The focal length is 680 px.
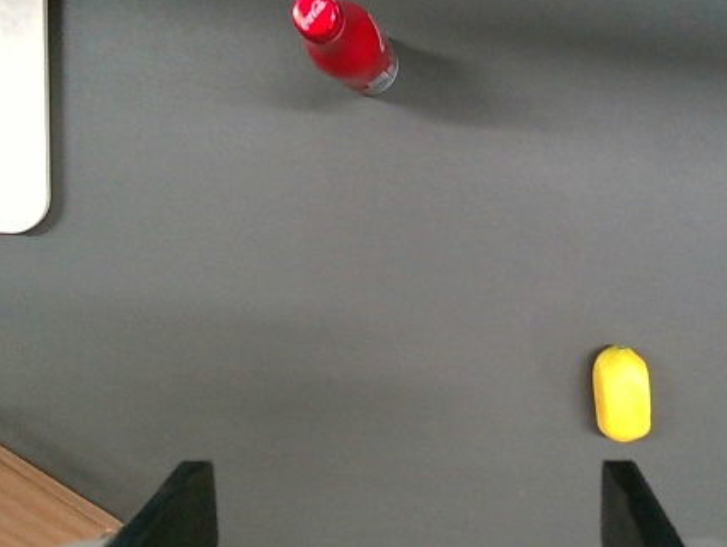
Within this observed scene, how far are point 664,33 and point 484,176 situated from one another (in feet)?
0.618

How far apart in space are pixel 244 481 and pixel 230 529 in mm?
69

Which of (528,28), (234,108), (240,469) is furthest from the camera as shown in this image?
(240,469)

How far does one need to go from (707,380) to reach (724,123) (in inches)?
8.77

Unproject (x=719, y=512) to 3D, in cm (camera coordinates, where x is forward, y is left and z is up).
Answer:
(59.0, -32.0, -21.6)

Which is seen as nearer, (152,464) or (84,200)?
(84,200)

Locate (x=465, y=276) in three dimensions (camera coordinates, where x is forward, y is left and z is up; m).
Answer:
(0.579, -0.088, -0.003)

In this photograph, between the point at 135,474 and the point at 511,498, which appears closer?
the point at 511,498

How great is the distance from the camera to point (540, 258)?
1.861 ft

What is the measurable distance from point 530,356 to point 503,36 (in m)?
0.274

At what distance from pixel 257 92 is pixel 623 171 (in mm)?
315

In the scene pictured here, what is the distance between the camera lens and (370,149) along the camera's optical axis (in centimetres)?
57.1

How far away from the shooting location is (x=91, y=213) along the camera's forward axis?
613 millimetres

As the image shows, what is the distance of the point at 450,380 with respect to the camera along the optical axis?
1.961ft

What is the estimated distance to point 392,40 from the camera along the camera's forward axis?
0.552 metres

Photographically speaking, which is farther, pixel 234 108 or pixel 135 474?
pixel 135 474

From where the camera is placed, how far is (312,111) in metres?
0.572

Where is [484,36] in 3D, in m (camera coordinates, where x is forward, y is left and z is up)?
(0.542, -0.099, 0.196)

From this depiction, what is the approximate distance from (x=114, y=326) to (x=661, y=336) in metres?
0.478

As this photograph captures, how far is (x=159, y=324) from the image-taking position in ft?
2.045

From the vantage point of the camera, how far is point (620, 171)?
545 millimetres

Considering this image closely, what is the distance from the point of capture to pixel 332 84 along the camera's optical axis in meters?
0.568

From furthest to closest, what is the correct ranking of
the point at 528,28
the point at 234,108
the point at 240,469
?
the point at 240,469, the point at 234,108, the point at 528,28
